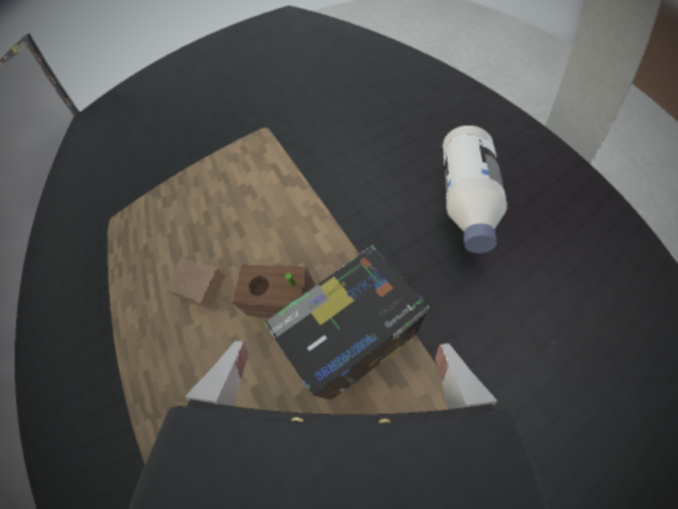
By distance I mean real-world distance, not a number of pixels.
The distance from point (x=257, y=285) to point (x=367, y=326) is 13cm.
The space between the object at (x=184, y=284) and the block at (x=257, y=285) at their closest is 4cm.
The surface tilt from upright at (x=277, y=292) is 90°.
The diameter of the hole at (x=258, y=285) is 2cm.
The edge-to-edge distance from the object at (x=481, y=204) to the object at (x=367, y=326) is 8cm.
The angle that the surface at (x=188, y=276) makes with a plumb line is 90°.
